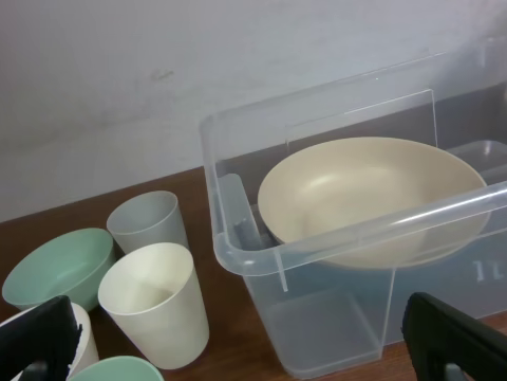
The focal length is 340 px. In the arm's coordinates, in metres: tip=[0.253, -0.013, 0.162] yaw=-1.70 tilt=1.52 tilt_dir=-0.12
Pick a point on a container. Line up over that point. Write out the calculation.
Container: at (427, 101)
Going straight down, the gripper lands: below the picture
Offset right in the picture ≈ 0.217 m
Offset up in the picture ≈ 0.367 m
Picture right, in the arm's axes = (cos(yaw), sin(yaw)) = (cos(-1.70), sin(-1.70)) = (-0.129, -0.992)
Picture up, in the arm's axes = (-sin(yaw), cos(yaw)) = (0.992, -0.129)
Move = offset right × picture right + offset up × picture up = 0.217 × (-0.129, -0.992) + 0.367 × (0.992, -0.129) = (0.336, -0.263) m
New position = tip + move = (0.253, -0.013) + (0.336, -0.263) = (0.589, -0.276) m
Length of the move = √(0.336² + (-0.263)²) = 0.427 m
Lined up to begin with (within 0.02 m)? 0.427 ≥ 0.02, so no
